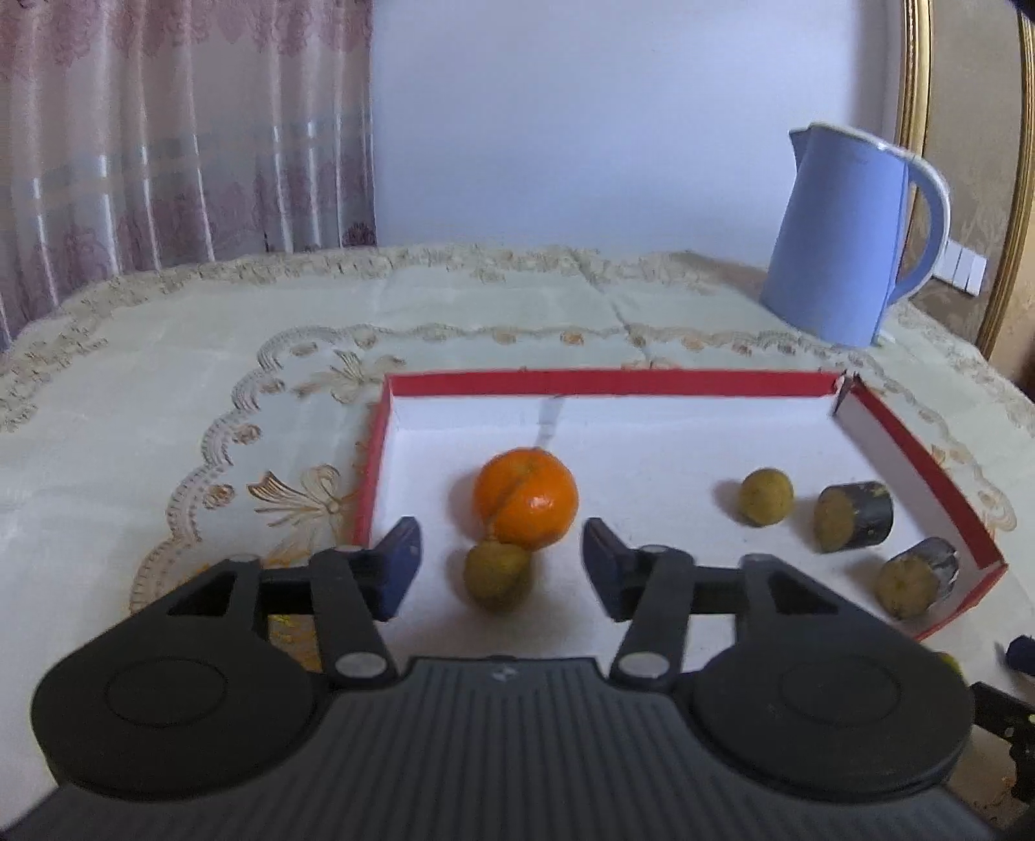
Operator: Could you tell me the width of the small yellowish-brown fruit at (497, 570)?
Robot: 1.0in
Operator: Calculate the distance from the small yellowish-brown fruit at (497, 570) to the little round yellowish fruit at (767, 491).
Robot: 5.3in
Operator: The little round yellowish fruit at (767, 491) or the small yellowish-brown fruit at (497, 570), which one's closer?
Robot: the small yellowish-brown fruit
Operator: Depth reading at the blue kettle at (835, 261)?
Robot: 15.4in
